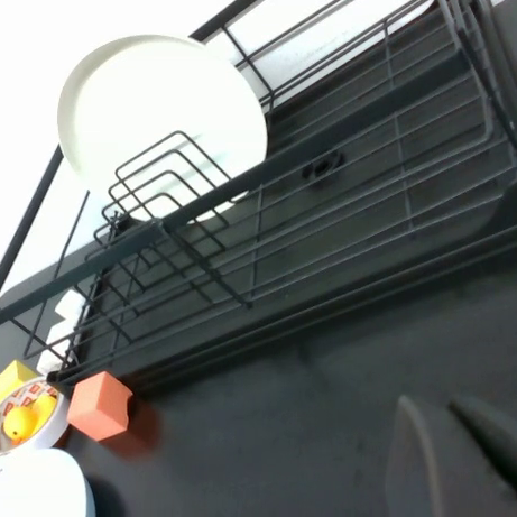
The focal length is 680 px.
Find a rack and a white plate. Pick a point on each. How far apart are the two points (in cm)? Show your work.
Rack: at (389, 183), depth: about 48.4 cm
White plate: at (142, 88), depth: about 57.8 cm
Gap across the image: about 20.1 cm
Depth gap = 57.8 - 48.4 = 9.4 cm
Total distance = sqrt(gap across the image^2 + depth gap^2) = sqrt(20.1^2 + 9.4^2) = 22.2 cm
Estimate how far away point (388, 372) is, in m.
0.402
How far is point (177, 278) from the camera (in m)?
0.604
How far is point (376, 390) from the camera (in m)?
0.400
